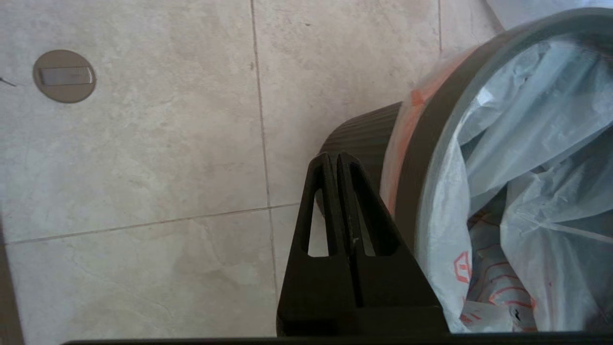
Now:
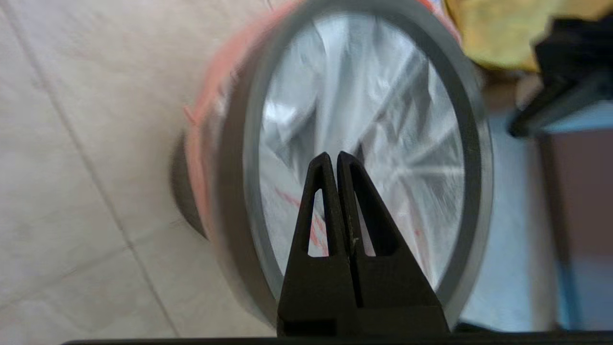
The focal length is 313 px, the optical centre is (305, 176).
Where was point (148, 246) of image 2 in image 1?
[281, 213]
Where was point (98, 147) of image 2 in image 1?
[274, 123]
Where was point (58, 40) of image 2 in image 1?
[275, 37]
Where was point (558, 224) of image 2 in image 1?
out of view
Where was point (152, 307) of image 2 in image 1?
[267, 264]
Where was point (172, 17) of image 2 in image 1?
[358, 34]
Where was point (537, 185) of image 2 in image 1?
out of view
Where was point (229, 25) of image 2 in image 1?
[400, 50]
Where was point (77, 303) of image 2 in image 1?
[222, 237]
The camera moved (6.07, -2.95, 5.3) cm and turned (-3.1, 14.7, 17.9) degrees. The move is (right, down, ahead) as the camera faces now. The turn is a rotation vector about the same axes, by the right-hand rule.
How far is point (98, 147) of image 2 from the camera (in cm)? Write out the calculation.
In image 1: (274, 123)
Lens distortion: small
With the camera's turn undone = (274, 123) rotated by (3.1, -14.7, -17.9) degrees = (170, 128)
Shift in x = 170 - 98 = 72 px
Pixels from centre = 170 - 305 = -135 px
Depth = (focal length · move right - pixels from centre · move ahead) / shift = (313 · 6.07 - (-135) · 5.3) / 72 = (1899.91 - (-715.5)) / 72 = 2615.41 / 72 = 36.3 cm
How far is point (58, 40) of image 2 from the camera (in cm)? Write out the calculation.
In image 1: (275, 37)
Lens distortion: small
With the camera's turn undone = (275, 37) rotated by (3.1, -14.7, -17.9) degrees = (139, 35)
Shift in x = 139 - 58 = 81 px
Pixels from centre = 139 - 305 = -166 px
Depth = (focal length · move right - pixels from centre · move ahead) / shift = (313 · 6.07 - (-166) · 5.3) / 81 = (1899.91 - (-879.8)) / 81 = 2779.71 / 81 = 34.3 cm
